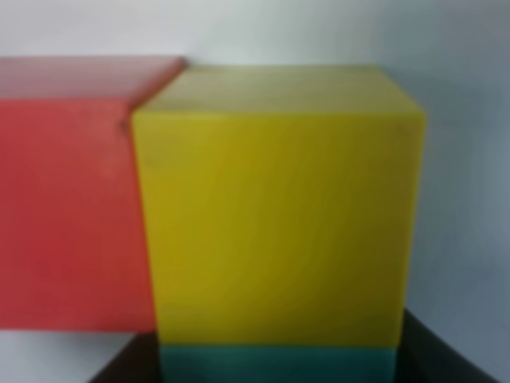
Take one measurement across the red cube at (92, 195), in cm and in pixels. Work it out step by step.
Physical span ≈ 5.5 cm
Endpoints: (92, 57), (92, 331)
Span in pixels = 331 − 57 = 274 px
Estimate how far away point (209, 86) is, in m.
0.088
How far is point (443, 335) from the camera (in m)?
0.111
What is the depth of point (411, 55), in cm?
10.2
